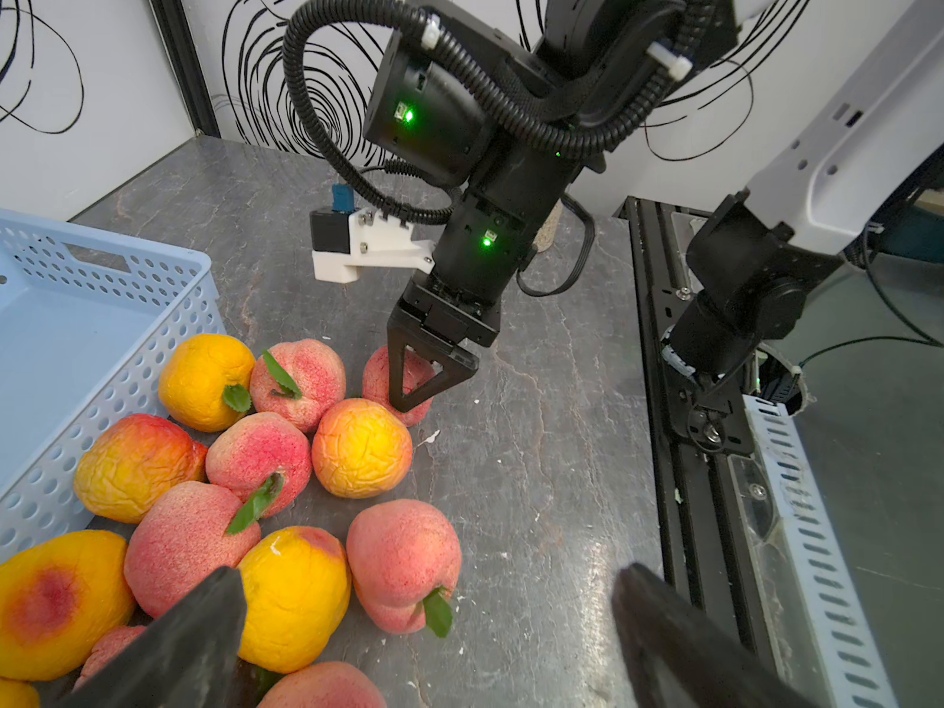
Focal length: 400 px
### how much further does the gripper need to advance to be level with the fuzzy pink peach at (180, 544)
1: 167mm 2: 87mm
2: 87mm

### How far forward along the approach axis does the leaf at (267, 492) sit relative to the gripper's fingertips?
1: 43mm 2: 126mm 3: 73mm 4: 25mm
2: 126mm

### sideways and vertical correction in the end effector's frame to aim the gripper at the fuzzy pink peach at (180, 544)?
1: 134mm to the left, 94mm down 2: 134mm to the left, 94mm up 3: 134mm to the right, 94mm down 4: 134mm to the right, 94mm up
1: 134mm to the left, 94mm down

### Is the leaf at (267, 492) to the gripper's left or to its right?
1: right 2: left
2: left

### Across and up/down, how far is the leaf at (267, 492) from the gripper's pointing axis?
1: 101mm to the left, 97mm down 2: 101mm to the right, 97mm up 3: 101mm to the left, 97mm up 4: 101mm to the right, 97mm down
1: 101mm to the left, 97mm down

